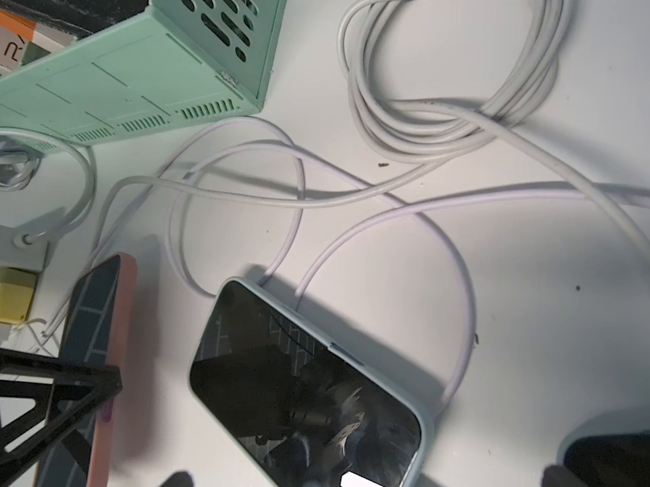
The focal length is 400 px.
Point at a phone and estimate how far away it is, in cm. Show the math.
Position in the image: (334, 432)
Endpoints: (263, 472), (348, 354)
Size in the image = sqrt((348 - 263)**2 + (472 - 354)**2) = 145 px
Physical size ~ 7.0 cm
Depth = focal length * physical size / size in the image = 400 * 7.0 / 145 = 19.3 cm
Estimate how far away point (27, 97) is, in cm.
32.1
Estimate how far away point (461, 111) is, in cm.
19.8
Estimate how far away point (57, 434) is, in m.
0.195
